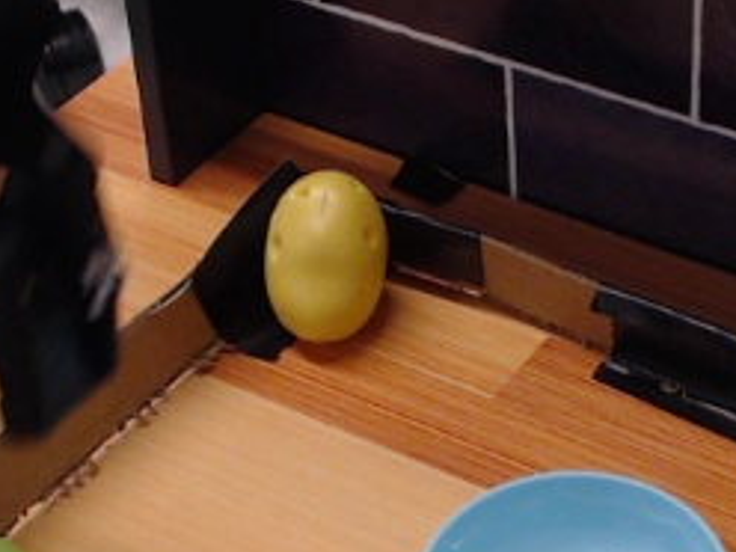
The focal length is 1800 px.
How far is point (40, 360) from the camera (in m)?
0.342
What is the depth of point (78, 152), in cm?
31.9
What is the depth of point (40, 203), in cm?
32.7
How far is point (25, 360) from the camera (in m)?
0.341
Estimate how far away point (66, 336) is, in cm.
35.9
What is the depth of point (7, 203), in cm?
32.8
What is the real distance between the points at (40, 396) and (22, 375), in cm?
0.7
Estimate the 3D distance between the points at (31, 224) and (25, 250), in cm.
0.5
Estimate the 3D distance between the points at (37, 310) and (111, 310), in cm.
2.5
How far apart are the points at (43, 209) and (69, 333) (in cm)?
3.8
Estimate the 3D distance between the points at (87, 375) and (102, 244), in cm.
4.6
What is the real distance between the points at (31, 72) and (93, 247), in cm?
3.7
